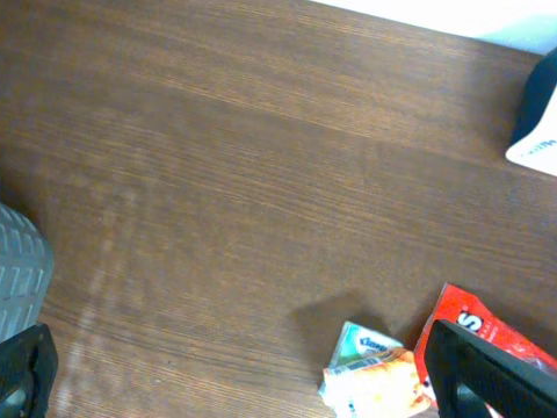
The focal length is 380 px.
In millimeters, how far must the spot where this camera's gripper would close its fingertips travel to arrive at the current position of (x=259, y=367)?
297

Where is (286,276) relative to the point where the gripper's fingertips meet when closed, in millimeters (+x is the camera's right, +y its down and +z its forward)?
(16, 35, 291)

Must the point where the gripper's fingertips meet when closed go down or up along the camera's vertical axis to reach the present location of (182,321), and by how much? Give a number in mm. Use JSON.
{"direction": "down", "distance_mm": 77}

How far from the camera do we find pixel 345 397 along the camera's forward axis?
1.049ft

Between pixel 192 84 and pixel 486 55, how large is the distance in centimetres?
34.3

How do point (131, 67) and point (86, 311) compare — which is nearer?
point (86, 311)

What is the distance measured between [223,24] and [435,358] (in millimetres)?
436

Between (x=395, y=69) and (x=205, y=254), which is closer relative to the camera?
(x=205, y=254)

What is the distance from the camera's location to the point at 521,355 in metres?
0.361

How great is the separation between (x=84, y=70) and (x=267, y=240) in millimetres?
283

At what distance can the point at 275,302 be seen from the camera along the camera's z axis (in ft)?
1.245

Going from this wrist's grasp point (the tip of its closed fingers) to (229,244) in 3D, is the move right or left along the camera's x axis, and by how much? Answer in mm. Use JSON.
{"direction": "left", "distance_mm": 42}

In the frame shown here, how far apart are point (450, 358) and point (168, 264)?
1.075 feet

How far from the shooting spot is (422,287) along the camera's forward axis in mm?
397

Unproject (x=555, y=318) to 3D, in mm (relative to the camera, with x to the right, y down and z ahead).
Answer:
(278, 111, 404)

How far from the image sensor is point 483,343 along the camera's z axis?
83 mm

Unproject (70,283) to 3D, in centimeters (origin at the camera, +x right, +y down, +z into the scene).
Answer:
(-21.1, 7.6, 36.2)

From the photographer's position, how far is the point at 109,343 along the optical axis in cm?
35.5

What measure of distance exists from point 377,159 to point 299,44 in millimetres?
160

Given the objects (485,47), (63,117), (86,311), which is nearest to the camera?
(86,311)

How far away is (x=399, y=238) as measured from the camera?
405 millimetres

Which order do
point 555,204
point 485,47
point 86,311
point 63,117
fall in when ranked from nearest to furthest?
point 86,311
point 63,117
point 555,204
point 485,47

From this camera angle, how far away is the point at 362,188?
1.351ft

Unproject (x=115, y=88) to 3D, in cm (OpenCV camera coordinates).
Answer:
(-18.4, -13.5, 40.7)

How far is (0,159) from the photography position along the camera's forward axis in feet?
1.244

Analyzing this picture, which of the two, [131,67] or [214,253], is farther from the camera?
[131,67]

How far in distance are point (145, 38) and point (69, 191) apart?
0.640 feet
